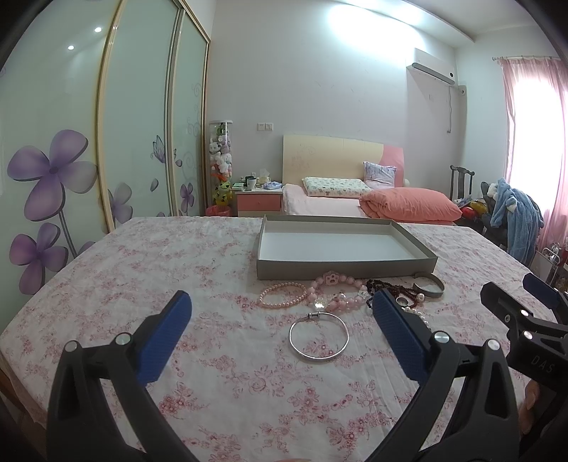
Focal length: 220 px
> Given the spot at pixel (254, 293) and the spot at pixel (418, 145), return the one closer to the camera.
The spot at pixel (254, 293).
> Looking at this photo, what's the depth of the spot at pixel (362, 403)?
Around 0.14 meters.
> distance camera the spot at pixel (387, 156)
Around 2.28 meters.
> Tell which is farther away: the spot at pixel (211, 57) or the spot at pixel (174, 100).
The spot at pixel (211, 57).
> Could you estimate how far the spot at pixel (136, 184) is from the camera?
Around 1.05 meters.
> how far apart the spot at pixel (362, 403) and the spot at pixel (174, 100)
Around 1.92 meters.
